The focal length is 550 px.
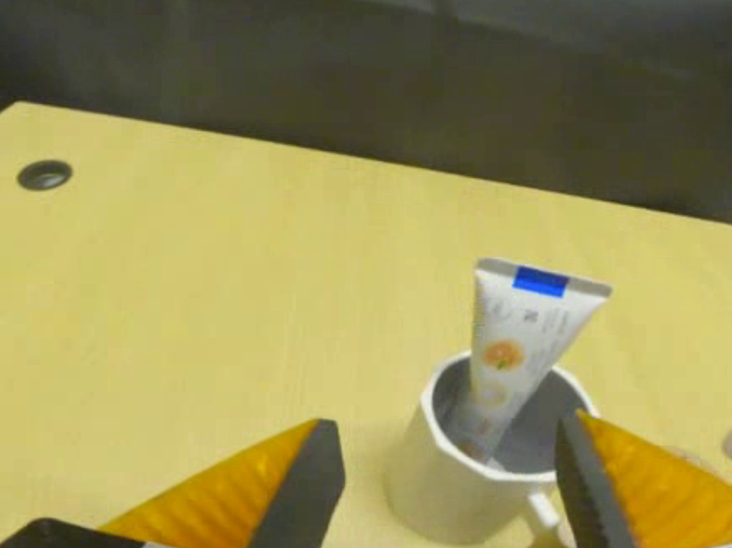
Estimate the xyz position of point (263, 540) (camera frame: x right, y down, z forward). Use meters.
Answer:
(-0.022, 0.060, 0.094)

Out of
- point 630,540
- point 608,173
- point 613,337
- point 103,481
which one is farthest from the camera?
point 608,173

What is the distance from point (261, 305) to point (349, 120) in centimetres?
33.8

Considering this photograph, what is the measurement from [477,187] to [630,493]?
1.942 feet

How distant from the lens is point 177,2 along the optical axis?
56.9 cm

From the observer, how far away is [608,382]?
410 millimetres

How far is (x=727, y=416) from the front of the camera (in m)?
0.382

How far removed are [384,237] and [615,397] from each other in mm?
279

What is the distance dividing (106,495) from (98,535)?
0.239 metres

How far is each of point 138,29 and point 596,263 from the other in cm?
66.2

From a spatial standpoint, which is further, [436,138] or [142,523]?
[436,138]

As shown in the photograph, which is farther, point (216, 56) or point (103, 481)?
point (216, 56)

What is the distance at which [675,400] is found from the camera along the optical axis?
395 mm

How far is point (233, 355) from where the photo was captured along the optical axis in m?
0.381

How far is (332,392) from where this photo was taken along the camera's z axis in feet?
1.222

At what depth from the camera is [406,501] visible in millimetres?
287

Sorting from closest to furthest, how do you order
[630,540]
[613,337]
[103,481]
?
[630,540]
[103,481]
[613,337]

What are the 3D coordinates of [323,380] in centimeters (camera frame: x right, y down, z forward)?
(-3.1, 8.7, 37.8)

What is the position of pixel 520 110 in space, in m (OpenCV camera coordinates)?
(0.187, -0.227, 0.609)

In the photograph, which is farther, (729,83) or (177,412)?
(729,83)

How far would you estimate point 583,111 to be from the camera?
596 mm

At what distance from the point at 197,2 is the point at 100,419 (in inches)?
21.46

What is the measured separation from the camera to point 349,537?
286mm
